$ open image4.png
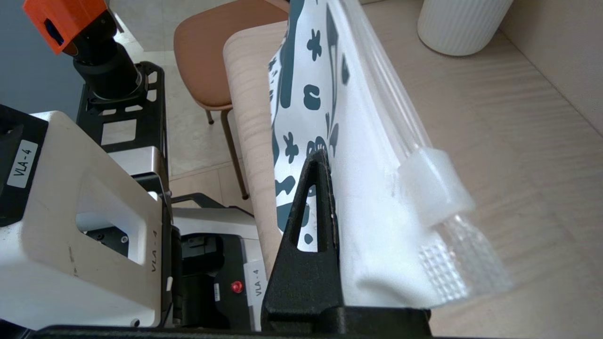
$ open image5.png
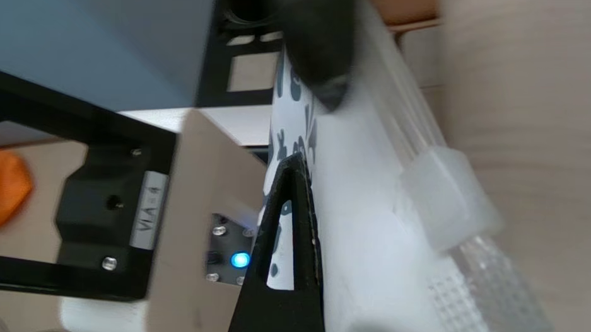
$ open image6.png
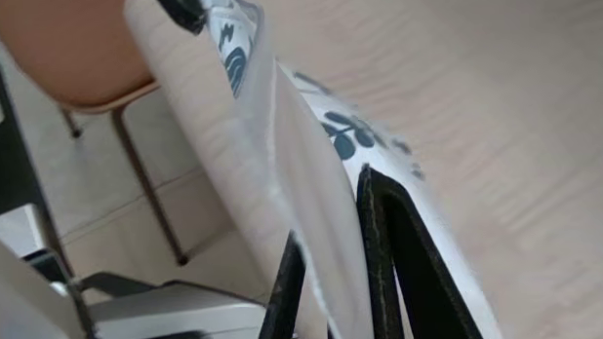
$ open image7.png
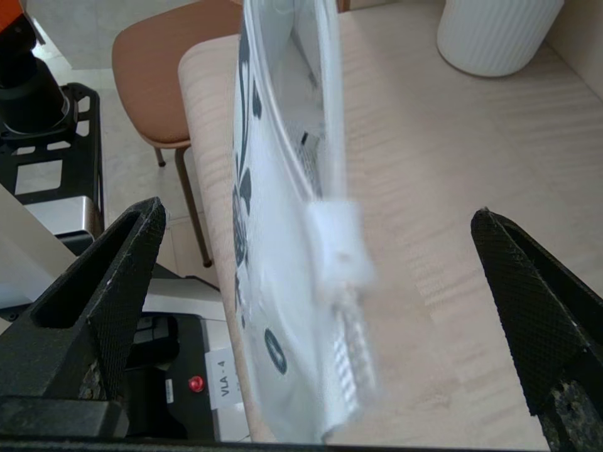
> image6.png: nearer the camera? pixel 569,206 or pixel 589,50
pixel 569,206
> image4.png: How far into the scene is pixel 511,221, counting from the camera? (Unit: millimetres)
about 261 mm
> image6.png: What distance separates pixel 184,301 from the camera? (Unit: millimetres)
about 912 mm
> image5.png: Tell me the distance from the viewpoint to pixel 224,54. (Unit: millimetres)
about 547 mm
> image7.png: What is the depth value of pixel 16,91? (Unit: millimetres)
about 491 mm
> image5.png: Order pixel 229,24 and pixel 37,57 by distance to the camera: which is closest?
pixel 229,24
